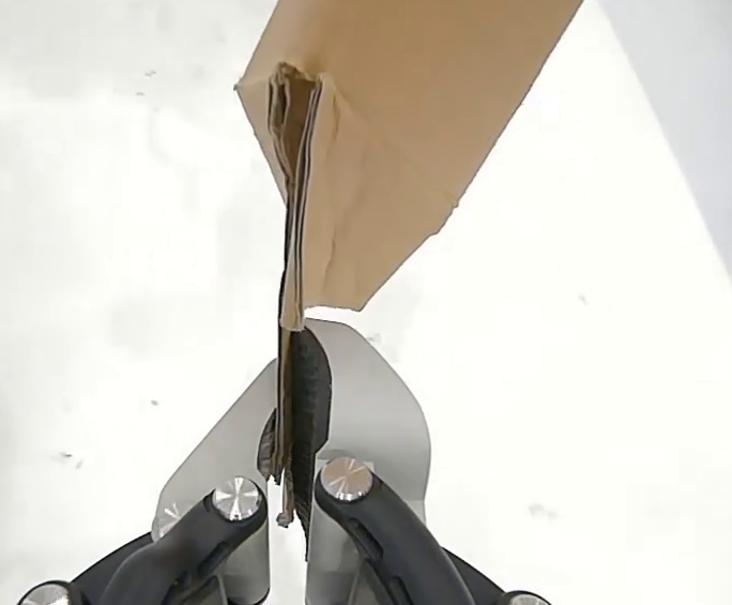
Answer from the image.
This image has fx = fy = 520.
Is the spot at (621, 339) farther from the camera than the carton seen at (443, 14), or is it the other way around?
Probably the spot at (621, 339).
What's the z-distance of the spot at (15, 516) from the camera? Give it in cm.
23.5 centimetres.
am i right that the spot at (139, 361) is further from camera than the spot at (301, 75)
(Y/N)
Y
